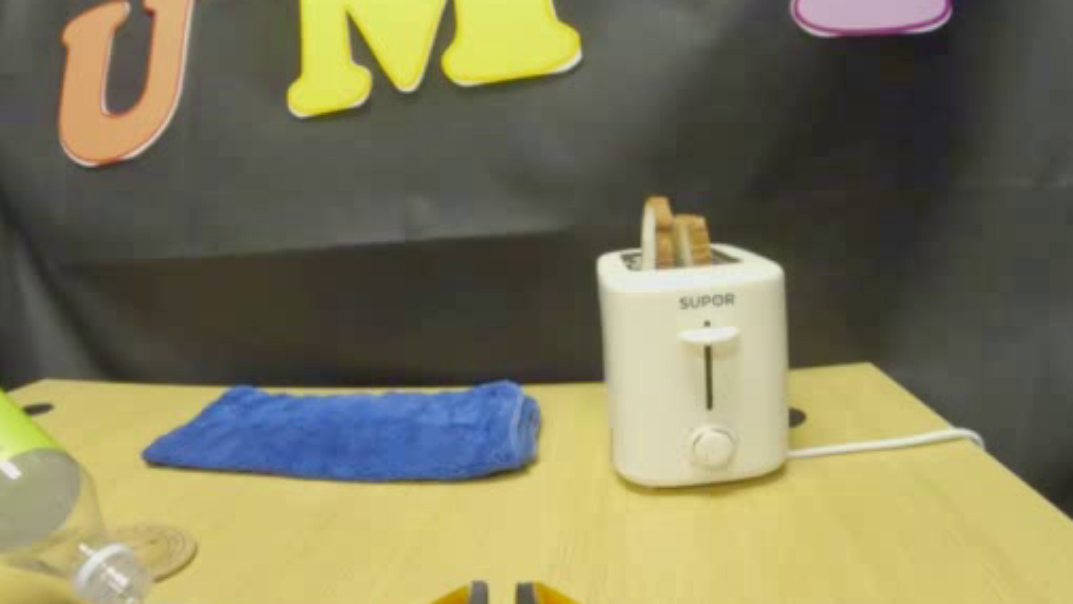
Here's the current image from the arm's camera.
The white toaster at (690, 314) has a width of 0.120 m.
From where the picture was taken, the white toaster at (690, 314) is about 0.414 m away.
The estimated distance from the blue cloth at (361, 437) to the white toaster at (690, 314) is 0.305 m.
